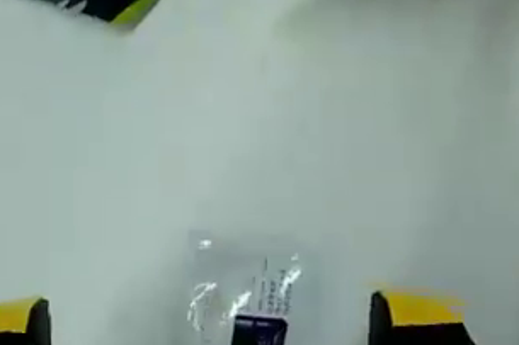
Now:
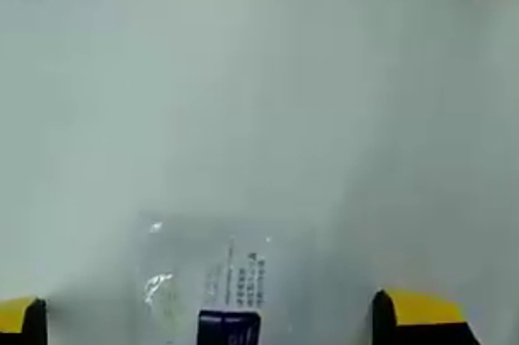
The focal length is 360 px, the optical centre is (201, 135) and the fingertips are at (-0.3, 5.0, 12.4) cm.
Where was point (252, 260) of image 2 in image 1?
[281, 275]
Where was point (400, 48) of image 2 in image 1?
[421, 98]
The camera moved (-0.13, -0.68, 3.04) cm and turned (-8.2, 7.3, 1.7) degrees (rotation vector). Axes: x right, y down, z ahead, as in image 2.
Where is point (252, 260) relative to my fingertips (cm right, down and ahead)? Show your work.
In image 1: (281, 275)
Lens distortion: too large to triangulate
Depth ≈ 11.8 cm
Right of the camera ≈ 1.7 cm
Down from the camera ≈ 4.3 cm
Offset = (right, down, depth) − fingertips = (1.7, 4.3, 11.8) − (-0.3, 5.0, 12.4) = (2.0, -0.7, -0.6) cm
Would the fingertips close on that exact spot? maybe
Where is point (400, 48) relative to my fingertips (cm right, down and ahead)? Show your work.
In image 1: (421, 98)
Lens distortion: too large to triangulate
Depth ≈ 14.2 cm
Right of the camera ≈ 9.0 cm
Down from the camera ≈ -3.9 cm
Offset = (right, down, depth) − fingertips = (9.0, -3.9, 14.2) − (-0.3, 5.0, 12.4) = (9.3, -8.9, 1.8) cm
Would the fingertips close on that exact spot? no
